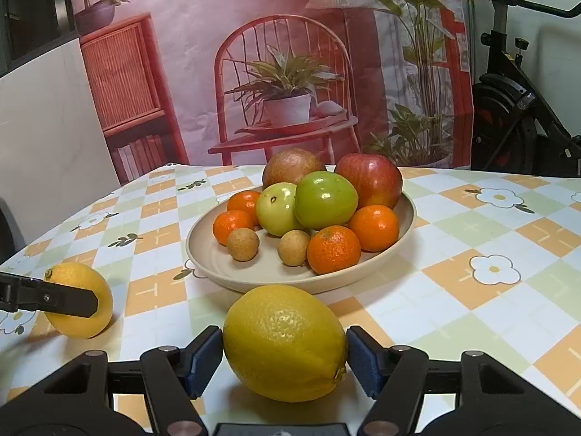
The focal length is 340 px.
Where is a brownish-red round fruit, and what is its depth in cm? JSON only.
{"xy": [290, 166], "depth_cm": 30.9}
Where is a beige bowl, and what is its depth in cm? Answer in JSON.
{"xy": [210, 257], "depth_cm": 28.5}
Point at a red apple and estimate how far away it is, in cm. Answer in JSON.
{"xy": [375, 178], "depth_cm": 25.7}
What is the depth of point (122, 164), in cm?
83.9
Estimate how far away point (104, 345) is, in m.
0.218
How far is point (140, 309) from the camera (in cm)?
25.0
